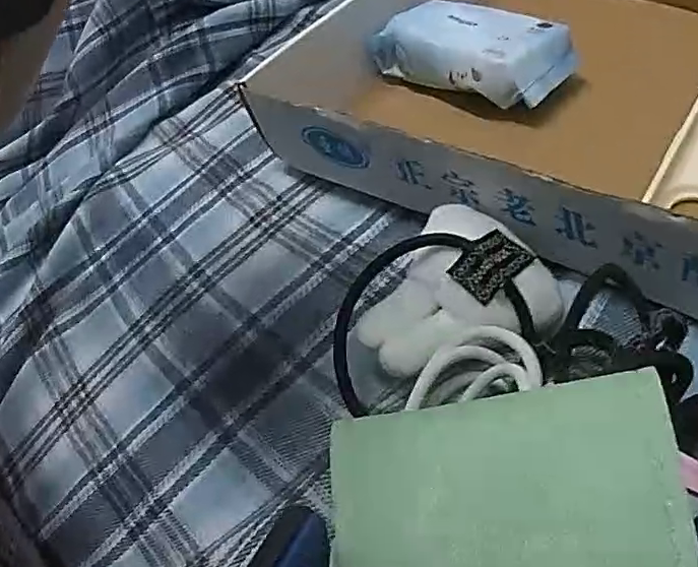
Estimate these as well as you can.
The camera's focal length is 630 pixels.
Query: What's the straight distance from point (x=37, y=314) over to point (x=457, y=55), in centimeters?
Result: Estimated: 20.3 centimeters.
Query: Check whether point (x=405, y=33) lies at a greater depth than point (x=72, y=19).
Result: no
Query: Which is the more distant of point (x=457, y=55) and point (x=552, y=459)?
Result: Looks like point (x=457, y=55).
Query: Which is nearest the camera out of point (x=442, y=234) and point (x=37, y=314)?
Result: Going with point (x=442, y=234).
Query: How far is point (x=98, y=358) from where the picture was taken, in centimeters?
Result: About 22.8 centimeters.
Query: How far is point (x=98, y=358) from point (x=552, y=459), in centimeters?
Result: Approximately 18.4 centimeters.
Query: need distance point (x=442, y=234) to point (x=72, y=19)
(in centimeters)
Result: That's roughly 35.4 centimeters.
